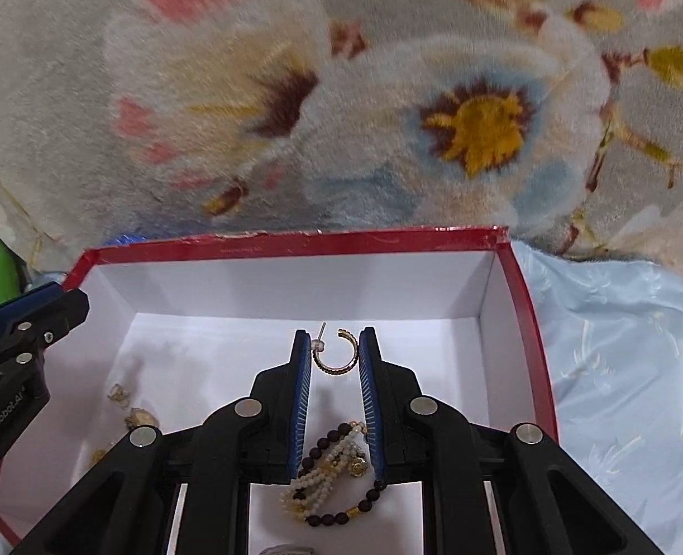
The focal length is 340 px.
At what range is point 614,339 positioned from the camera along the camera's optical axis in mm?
194

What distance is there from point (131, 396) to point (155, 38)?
27.2 cm

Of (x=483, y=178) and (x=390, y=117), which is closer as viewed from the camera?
(x=390, y=117)

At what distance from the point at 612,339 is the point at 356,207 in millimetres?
225

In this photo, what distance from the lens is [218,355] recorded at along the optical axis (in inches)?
10.31

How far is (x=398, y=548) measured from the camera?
15.7 cm

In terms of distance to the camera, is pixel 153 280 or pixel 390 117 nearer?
pixel 390 117

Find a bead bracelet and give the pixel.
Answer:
(334, 473)

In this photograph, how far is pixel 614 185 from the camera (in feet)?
0.653

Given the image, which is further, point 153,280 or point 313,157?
point 153,280

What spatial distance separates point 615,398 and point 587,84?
207 millimetres

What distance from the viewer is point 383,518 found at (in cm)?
17.0

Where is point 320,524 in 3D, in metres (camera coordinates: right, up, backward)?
(-0.012, -0.151, -0.172)

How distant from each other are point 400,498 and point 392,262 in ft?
0.479

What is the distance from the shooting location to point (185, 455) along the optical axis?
68 mm

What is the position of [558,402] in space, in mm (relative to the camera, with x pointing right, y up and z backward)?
(146, -87, -190)

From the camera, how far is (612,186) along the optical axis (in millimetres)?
201

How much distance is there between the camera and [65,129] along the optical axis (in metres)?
0.203
